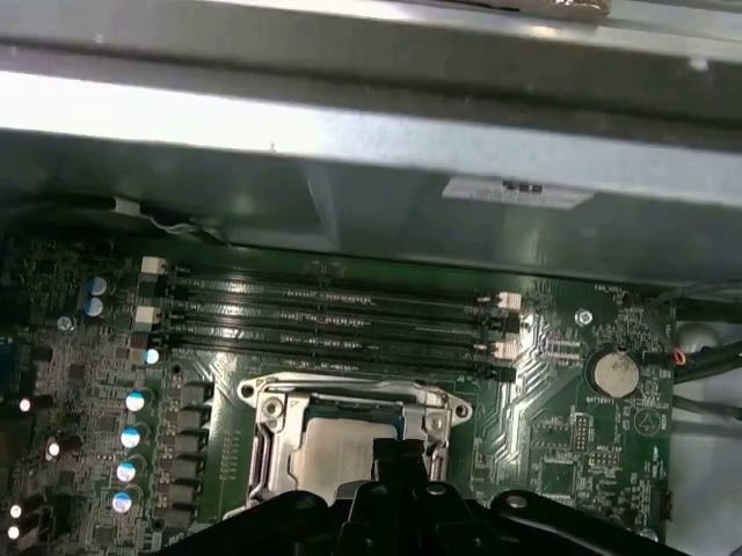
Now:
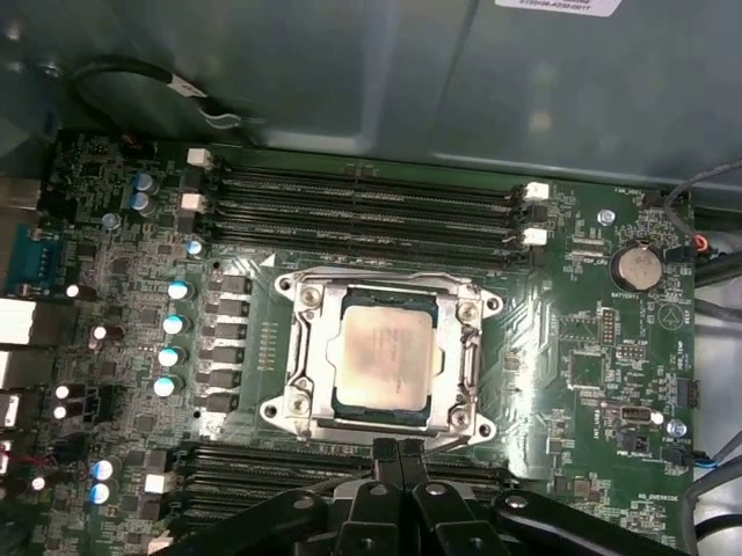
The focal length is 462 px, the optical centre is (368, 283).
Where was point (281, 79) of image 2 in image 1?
[229, 208]
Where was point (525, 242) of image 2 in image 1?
[496, 353]
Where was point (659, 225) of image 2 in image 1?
[639, 324]
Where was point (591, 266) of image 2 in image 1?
[566, 370]
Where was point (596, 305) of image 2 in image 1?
[570, 410]
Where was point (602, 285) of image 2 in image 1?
[577, 389]
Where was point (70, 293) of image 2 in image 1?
[23, 407]
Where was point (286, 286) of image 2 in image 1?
[249, 392]
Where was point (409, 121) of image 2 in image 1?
[371, 238]
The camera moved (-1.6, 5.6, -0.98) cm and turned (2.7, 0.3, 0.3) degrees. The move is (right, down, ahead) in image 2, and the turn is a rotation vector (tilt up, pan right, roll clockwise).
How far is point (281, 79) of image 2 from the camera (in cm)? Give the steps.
Match in image 1: (229, 208)
Lens distortion: small
With the camera's turn undone = (229, 208) rotated by (-2.7, -0.3, -0.3) degrees = (227, 231)
Shift in y = 231 - 79 = 152 px
Pixels from centre = 231 - 283 = -52 px
Depth = (focal length * move down - pixels from centre * move ahead) / shift = (462 * 5.6 - (-52) * (-0.98)) / 152 = (2587.2 - 50.96) / 152 = 2536.24 / 152 = 16.7 cm
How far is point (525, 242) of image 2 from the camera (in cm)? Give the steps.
Match in image 1: (496, 353)
Lens distortion: small
With the camera's turn undone = (496, 353) rotated by (-2.7, -0.3, -0.3) degrees = (495, 375)
Shift in y = 375 - 242 = 133 px
Pixels from centre = 375 - 283 = 92 px
Depth = (focal length * move down - pixels from centre * move ahead) / shift = (462 * 5.6 - 92 * (-0.98)) / 133 = (2587.2 - (-90.16)) / 133 = 2677.36 / 133 = 20.1 cm
